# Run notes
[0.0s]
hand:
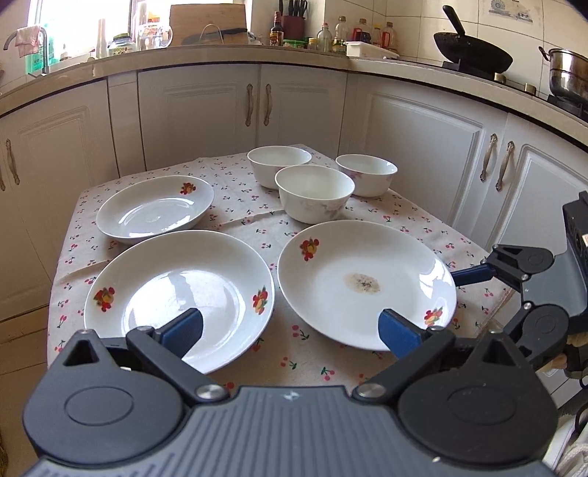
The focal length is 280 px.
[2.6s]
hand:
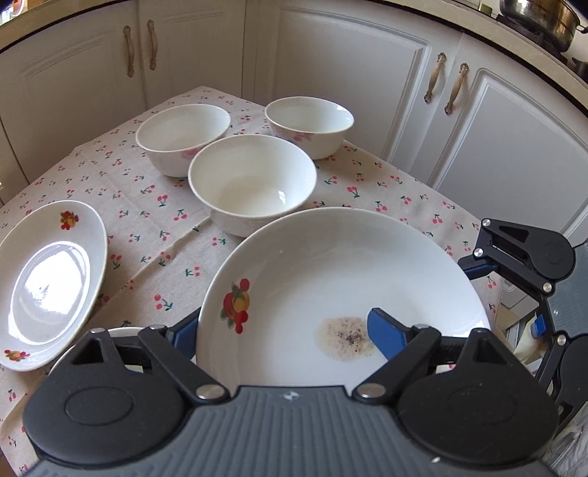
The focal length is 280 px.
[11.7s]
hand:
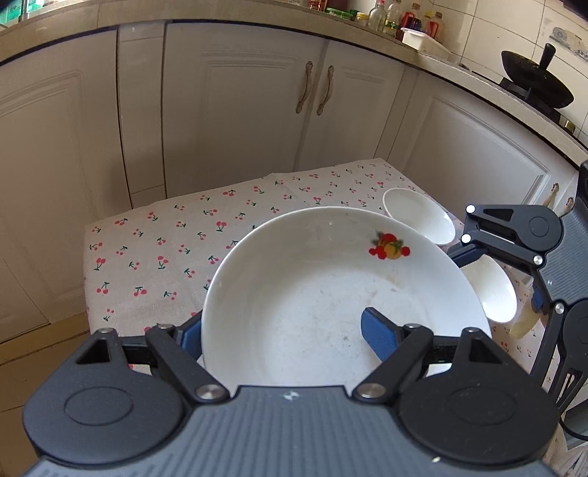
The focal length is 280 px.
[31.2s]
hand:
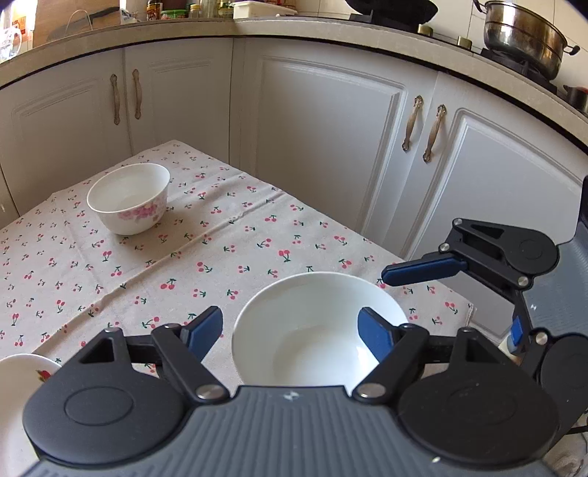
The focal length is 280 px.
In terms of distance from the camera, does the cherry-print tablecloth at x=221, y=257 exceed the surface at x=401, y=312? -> Yes.
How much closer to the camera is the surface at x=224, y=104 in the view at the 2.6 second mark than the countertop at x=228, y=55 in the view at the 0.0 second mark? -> 20.5 centimetres.
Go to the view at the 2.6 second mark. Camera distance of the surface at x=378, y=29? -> Roughly 48.7 centimetres.
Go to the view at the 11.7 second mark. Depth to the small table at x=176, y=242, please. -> Roughly 28.8 centimetres.
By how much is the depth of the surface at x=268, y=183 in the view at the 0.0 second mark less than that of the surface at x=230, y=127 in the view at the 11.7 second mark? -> 11.9 centimetres.
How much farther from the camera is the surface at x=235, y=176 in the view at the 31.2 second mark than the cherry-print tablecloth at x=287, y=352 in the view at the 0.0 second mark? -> 19.8 centimetres.
